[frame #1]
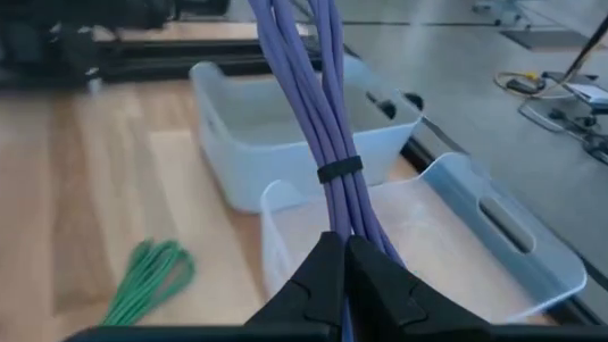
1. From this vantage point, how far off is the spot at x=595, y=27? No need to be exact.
Somewhere near 4089 mm.
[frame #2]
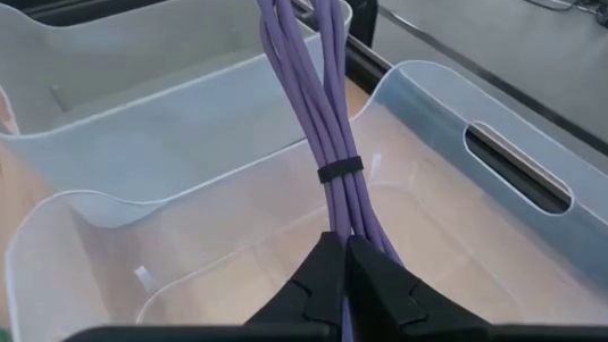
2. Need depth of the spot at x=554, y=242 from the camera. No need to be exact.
Approximately 199 mm.
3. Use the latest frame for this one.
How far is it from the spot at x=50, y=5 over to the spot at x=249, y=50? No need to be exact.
That's roughly 206 mm.
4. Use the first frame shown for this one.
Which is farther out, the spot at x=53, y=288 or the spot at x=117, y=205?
That would be the spot at x=117, y=205.
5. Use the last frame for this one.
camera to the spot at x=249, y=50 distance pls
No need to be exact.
It's roughly 317 mm from the lens.
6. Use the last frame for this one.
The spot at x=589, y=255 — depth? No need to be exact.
Its depth is about 186 mm.
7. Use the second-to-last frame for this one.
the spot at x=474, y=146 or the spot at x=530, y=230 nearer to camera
I'd say the spot at x=530, y=230.
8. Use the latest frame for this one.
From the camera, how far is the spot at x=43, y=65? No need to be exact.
That's 242 mm.
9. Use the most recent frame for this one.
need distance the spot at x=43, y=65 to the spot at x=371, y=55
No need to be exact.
Close to 230 mm.
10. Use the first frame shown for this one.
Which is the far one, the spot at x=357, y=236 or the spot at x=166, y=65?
The spot at x=166, y=65.
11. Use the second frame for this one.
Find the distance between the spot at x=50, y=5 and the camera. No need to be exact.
Estimated at 356 mm.
